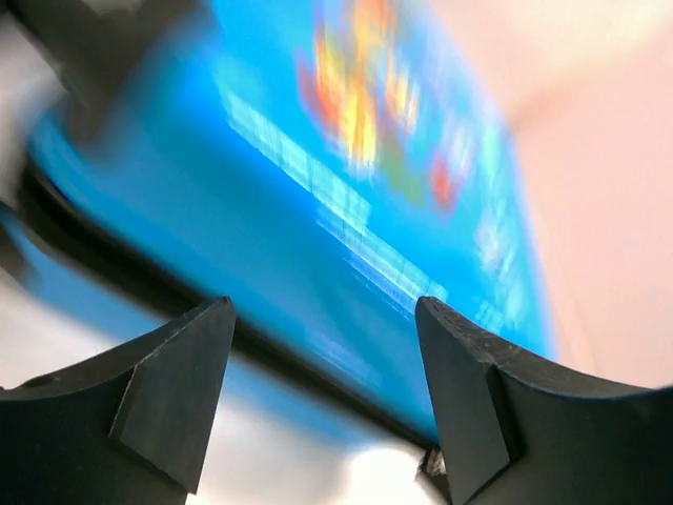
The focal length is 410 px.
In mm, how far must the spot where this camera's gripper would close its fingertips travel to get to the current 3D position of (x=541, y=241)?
798

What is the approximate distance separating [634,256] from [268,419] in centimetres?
68.7

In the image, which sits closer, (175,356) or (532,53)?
(175,356)

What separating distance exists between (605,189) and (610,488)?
2.828 ft

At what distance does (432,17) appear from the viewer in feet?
2.035

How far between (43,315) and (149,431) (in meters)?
0.251

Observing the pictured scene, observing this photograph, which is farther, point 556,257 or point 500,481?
point 556,257

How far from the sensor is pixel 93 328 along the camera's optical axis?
29.4 centimetres

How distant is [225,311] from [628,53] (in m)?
0.921

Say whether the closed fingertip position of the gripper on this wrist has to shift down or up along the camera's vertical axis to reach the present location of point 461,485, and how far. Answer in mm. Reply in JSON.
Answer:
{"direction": "down", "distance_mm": 38}

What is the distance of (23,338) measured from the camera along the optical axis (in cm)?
26.5

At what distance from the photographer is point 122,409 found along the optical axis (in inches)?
2.94

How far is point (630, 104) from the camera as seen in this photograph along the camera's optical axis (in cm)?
75.0

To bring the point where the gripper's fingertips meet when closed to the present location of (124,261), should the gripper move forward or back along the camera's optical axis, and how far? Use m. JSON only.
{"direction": "forward", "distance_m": 0.049}

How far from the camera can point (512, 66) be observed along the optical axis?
74.1 centimetres

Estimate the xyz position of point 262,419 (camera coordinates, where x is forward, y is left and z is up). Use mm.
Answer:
(369, 69, -145)

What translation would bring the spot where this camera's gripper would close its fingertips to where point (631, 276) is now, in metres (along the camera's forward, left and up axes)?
(0.559, -0.514, -0.015)

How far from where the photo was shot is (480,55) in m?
0.702

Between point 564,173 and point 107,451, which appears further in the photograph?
point 564,173

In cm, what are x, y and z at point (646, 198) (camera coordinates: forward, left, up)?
(71.1, -53.6, 10.5)

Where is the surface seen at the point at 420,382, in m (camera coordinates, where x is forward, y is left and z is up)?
(0.264, -0.052, -0.080)

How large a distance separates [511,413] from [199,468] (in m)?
0.087

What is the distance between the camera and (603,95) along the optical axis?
78.7cm

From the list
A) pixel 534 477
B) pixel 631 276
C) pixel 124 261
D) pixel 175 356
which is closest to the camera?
pixel 534 477

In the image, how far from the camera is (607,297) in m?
0.730

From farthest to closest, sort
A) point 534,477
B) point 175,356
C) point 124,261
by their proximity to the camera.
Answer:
point 124,261 → point 175,356 → point 534,477

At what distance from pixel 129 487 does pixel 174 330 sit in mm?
38
